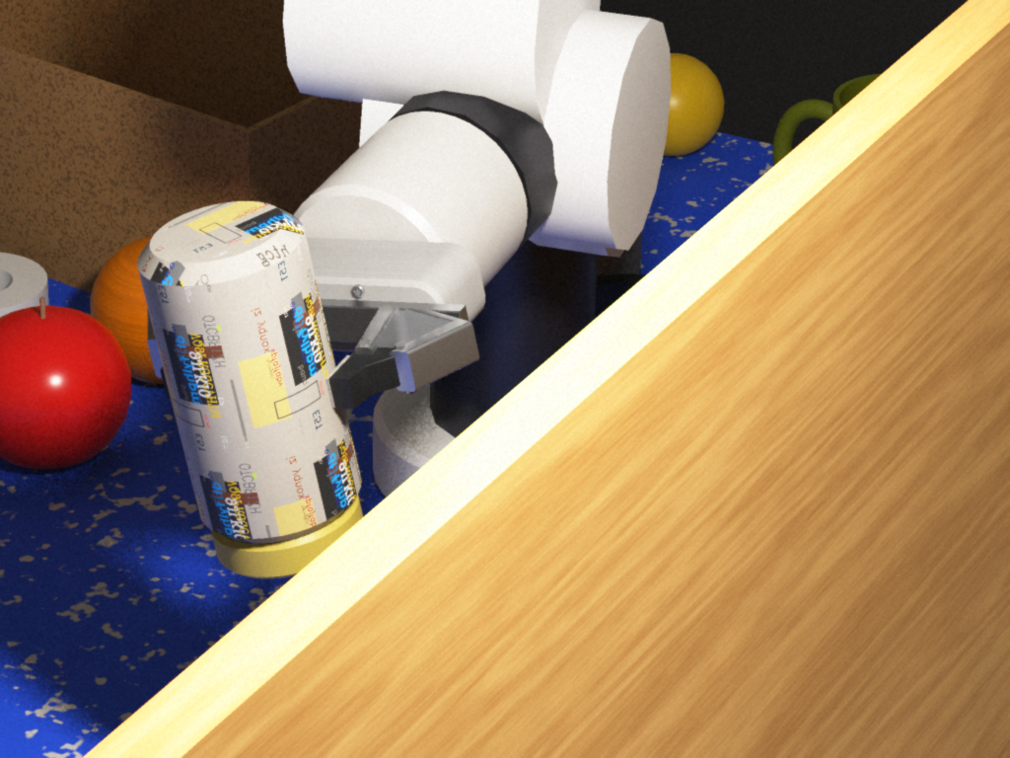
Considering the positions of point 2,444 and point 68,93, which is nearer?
point 2,444

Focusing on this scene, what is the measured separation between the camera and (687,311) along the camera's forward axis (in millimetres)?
1091

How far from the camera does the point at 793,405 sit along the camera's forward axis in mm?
1189

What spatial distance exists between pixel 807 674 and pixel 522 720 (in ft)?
0.76

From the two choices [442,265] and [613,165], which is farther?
[613,165]

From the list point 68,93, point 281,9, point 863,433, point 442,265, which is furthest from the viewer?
point 281,9

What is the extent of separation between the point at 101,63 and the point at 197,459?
79.6 cm

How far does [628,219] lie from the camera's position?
1531mm

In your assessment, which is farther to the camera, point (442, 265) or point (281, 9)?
point (281, 9)

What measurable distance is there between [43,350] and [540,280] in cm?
23.3

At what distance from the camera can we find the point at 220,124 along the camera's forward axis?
1786mm

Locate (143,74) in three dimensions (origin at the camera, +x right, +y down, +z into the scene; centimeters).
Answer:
(-20.5, -17.2, 209.0)

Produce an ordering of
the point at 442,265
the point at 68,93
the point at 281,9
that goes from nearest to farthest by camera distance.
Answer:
the point at 442,265
the point at 68,93
the point at 281,9

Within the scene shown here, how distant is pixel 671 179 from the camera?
6.634 ft

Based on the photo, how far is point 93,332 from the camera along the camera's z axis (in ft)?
5.59

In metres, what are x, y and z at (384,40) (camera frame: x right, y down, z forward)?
(-0.048, -0.135, 1.474)

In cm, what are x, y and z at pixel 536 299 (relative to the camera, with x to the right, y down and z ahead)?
(1.4, -3.5, 164.5)

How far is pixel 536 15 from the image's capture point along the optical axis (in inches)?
57.15

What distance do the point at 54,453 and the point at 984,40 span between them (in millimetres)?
585

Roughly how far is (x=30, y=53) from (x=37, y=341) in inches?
17.04

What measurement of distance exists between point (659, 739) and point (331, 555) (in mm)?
225

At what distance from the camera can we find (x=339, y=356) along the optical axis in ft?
6.01

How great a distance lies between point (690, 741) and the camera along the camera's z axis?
1.18 metres
